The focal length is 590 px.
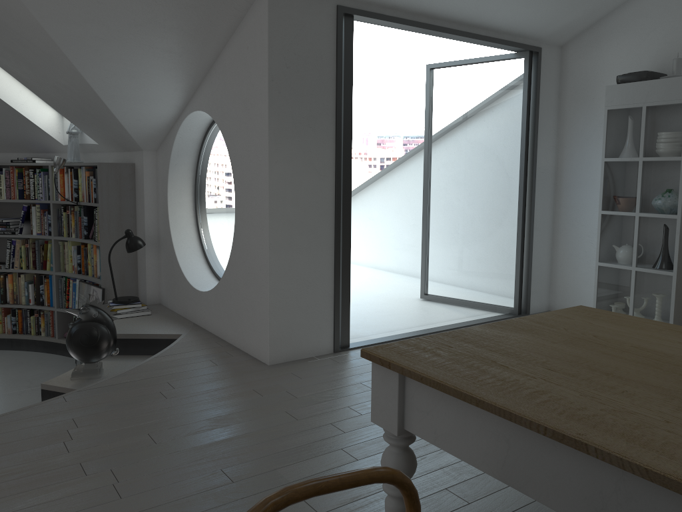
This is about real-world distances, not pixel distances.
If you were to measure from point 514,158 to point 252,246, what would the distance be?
2345 centimetres

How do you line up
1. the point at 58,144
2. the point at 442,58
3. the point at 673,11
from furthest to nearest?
the point at 442,58
the point at 58,144
the point at 673,11

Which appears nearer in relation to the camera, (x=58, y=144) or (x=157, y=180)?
(x=157, y=180)

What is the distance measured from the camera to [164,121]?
5.09m

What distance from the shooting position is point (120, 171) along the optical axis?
18.7 feet

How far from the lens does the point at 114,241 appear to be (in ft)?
18.8

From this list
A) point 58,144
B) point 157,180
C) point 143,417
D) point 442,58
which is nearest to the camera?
point 143,417

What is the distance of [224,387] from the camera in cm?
352

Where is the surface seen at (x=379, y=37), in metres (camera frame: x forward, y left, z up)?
(19.34, -1.25, 6.59)

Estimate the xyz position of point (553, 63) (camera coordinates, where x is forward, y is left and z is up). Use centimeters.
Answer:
(535, -193, 158)

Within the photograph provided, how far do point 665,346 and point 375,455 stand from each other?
1.45m

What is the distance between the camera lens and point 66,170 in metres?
6.14

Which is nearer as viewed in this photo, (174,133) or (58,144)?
(174,133)

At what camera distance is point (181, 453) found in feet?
8.80

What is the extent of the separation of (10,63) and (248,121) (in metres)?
2.38

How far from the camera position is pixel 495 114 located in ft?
84.6

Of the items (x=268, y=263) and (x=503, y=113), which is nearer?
(x=268, y=263)

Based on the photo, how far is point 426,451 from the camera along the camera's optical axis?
2.73 metres

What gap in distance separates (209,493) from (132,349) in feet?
8.51

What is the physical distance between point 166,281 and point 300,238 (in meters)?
2.13

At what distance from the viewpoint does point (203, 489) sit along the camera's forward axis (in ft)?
7.83

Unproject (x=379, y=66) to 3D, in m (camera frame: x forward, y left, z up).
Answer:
(19.44, -1.26, 5.65)

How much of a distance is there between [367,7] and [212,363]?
2673 mm
